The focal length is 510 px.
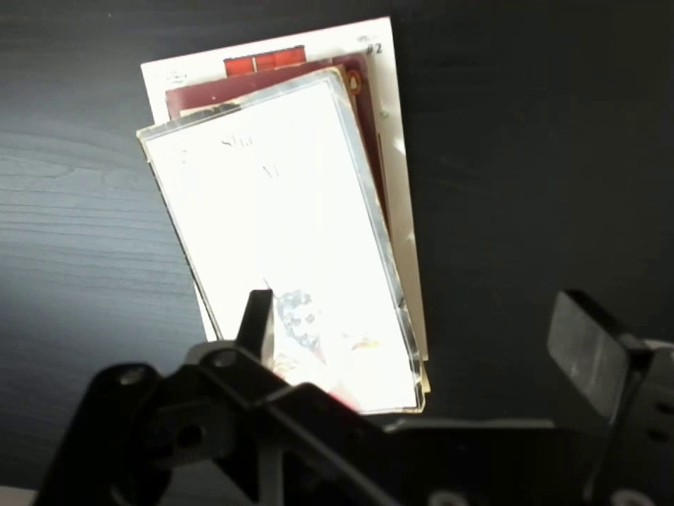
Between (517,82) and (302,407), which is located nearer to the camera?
(302,407)

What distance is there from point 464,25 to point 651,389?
0.218 meters

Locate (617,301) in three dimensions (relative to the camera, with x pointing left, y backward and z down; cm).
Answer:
(-16.3, -30.7, 2.8)

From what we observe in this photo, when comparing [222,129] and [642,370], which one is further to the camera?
[222,129]

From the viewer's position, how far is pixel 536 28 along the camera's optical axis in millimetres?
265

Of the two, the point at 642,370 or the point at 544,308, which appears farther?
the point at 544,308

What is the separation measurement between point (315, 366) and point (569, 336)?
0.498 feet

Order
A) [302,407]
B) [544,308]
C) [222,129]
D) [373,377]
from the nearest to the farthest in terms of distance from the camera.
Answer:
1. [302,407]
2. [222,129]
3. [373,377]
4. [544,308]

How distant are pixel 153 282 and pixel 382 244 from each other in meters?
0.150

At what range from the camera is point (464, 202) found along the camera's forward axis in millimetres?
294

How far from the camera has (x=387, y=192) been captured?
0.291 meters

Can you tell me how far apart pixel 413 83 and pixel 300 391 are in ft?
0.716

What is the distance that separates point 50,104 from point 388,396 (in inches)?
9.83

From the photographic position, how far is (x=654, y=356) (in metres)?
0.123

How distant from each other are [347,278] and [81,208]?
0.554 feet

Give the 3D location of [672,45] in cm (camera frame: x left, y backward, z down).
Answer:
(-16.7, -26.6, -10.3)

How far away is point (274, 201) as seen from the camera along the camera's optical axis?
25.7cm

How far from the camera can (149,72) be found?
0.277 m

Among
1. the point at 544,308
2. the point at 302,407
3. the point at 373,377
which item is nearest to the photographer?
the point at 302,407

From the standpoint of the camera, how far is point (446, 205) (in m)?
0.295

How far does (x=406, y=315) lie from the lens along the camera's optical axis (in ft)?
0.892

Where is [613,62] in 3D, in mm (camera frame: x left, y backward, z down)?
(-140, -269, -96)

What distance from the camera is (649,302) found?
30.7 centimetres
